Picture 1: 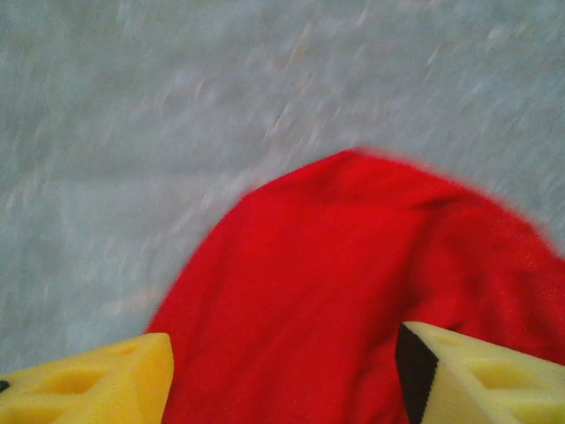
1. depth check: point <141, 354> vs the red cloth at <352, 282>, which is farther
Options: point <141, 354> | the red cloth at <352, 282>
the red cloth at <352, 282>
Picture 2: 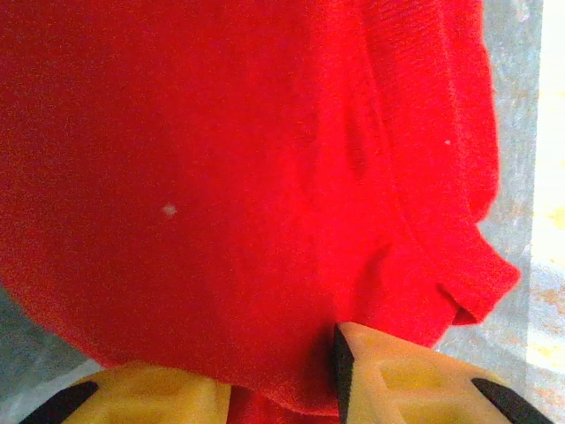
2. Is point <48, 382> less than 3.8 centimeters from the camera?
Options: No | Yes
No
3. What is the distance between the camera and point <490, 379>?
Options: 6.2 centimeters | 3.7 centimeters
6.2 centimeters
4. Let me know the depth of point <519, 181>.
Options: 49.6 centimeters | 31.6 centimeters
31.6 centimeters
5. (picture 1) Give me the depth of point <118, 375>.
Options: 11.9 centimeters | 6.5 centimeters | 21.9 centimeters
6.5 centimeters
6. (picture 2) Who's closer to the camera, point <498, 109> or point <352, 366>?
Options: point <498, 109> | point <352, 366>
point <352, 366>
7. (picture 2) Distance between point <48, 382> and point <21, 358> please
1.0 centimeters
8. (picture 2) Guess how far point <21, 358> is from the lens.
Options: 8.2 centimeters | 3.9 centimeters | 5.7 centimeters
8.2 centimeters
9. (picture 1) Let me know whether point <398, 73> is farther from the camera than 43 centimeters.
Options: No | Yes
No
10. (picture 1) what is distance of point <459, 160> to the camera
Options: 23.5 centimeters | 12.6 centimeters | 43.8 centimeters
23.5 centimeters
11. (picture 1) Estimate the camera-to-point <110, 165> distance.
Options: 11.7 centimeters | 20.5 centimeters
20.5 centimeters
